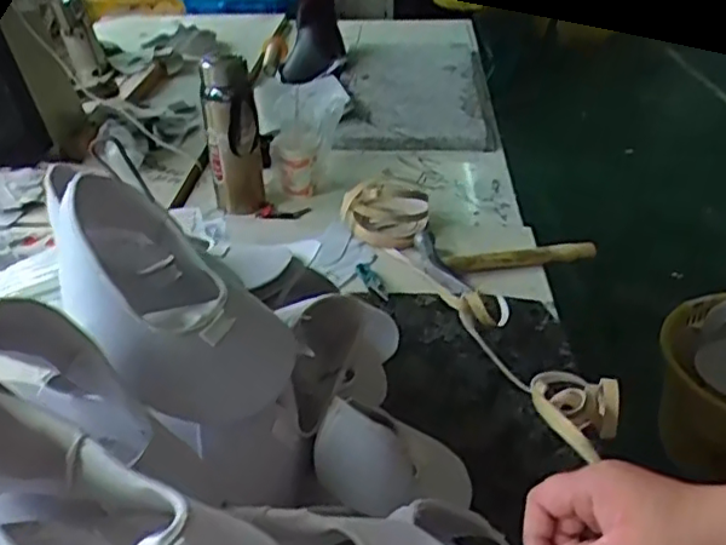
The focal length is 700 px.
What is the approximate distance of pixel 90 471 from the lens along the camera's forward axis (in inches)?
13.69

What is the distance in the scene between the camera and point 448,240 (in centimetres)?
101.1

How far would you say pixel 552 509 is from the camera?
40.8 cm

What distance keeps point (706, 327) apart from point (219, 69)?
115.4 centimetres

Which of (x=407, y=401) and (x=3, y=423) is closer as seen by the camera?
(x=3, y=423)

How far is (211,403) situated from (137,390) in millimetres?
47

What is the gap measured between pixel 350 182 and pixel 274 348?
0.830m

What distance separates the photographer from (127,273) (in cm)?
50.2

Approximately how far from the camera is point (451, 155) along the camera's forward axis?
121.7 centimetres

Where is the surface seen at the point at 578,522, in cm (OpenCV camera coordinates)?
(12.7, 14.7, 41.0)

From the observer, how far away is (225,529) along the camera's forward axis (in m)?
0.338

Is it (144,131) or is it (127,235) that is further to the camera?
(144,131)

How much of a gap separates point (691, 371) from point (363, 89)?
906 mm

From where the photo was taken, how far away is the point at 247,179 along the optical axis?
103.2 cm

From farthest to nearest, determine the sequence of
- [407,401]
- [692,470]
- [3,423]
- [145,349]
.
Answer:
[692,470] > [407,401] > [145,349] > [3,423]

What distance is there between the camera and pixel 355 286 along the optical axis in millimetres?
855

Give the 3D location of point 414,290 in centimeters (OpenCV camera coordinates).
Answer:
(6.3, 2.1, 84.8)

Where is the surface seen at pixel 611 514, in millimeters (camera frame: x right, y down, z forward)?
(137, 133, 384)

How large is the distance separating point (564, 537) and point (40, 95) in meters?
1.053

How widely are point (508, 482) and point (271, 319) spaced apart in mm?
268

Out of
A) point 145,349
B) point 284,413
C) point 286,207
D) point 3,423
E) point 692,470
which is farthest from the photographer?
point 692,470

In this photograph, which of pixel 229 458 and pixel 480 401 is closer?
pixel 229 458

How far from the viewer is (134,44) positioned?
1.675m
